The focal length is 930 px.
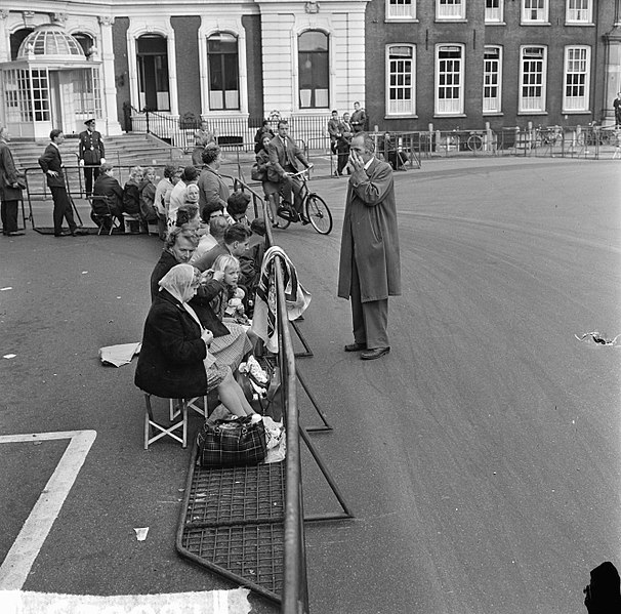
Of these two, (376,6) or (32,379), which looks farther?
(376,6)

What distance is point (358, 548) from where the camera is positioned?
5.36m

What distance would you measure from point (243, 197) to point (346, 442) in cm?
488

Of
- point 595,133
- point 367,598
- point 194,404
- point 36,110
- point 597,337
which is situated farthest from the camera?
point 595,133

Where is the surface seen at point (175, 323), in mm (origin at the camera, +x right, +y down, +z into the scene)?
(-974, 119, 6688)

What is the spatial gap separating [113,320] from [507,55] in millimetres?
36007

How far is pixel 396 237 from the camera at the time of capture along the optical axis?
8.98 metres

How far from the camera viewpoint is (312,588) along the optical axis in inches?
194

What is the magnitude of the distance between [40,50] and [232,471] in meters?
28.2

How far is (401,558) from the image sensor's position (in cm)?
521

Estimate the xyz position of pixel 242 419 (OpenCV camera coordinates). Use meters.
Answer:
(-0.49, 0.81, 6.68)

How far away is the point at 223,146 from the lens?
125 feet

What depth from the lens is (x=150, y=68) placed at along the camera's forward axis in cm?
3903

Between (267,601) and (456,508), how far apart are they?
1471mm

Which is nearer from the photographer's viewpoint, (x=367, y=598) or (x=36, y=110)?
(x=367, y=598)

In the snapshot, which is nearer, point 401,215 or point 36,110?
point 401,215

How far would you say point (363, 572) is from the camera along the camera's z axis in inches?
201

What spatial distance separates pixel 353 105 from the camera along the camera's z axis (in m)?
40.3

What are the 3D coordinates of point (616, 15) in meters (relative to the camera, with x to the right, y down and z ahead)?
(14.63, -13.92, 44.25)

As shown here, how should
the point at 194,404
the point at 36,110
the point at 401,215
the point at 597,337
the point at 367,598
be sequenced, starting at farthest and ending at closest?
the point at 36,110
the point at 401,215
the point at 597,337
the point at 194,404
the point at 367,598

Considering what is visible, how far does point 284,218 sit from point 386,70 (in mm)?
25234

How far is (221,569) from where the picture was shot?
515 centimetres

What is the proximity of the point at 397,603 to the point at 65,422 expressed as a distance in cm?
376
